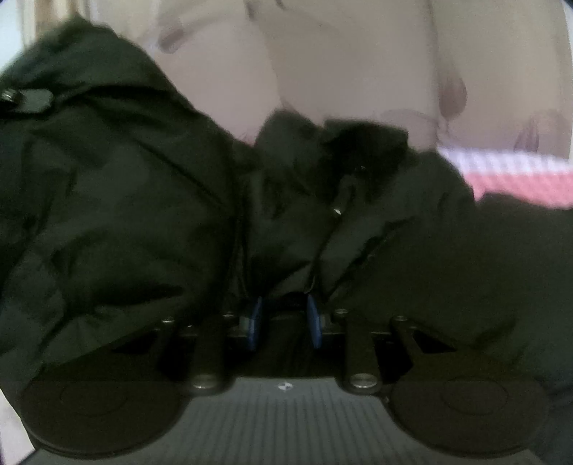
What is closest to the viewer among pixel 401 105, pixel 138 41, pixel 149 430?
pixel 149 430

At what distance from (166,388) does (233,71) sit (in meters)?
0.491

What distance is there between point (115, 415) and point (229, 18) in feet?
1.689

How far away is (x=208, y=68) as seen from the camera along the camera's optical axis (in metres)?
0.428

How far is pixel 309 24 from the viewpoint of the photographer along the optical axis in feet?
0.975

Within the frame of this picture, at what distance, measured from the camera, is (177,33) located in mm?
393

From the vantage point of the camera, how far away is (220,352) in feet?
0.221

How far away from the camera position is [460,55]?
245 millimetres

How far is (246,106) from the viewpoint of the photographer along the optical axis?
0.450 m

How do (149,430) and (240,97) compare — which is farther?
(240,97)

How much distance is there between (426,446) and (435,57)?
0.399 metres

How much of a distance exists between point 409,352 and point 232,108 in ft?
1.653

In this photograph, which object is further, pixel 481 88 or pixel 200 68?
pixel 200 68

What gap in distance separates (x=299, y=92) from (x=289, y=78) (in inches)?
1.11

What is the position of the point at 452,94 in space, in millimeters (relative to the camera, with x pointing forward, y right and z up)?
(291, 233, 198)

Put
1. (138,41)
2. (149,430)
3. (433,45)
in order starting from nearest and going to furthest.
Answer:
(149,430) → (433,45) → (138,41)

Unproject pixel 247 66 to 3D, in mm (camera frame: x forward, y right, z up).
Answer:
(396, -67, 285)

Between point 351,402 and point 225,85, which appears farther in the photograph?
point 225,85

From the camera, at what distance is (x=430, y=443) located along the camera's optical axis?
1.33 inches

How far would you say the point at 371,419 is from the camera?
4.4 centimetres

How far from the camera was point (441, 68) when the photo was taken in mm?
271

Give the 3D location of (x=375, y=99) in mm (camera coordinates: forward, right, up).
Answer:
(338, 126, 191)

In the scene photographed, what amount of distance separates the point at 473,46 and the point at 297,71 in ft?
0.877
